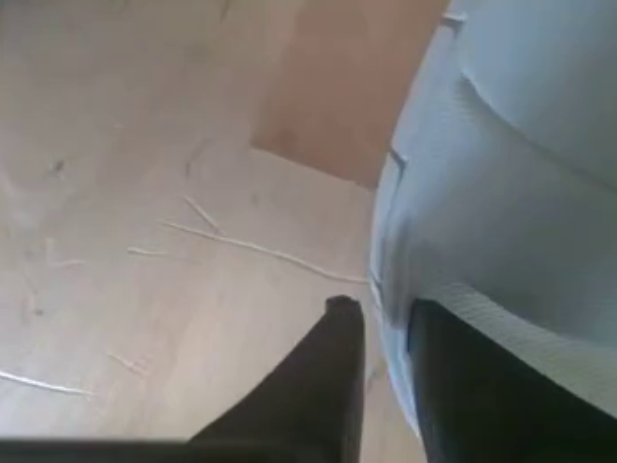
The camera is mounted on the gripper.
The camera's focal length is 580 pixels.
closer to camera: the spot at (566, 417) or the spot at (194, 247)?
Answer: The spot at (566, 417)
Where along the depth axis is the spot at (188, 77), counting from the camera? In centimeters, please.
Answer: 10.6 centimeters
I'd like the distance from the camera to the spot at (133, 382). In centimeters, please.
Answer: 12.9 centimeters
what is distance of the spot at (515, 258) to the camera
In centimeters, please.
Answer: 11.5 centimeters
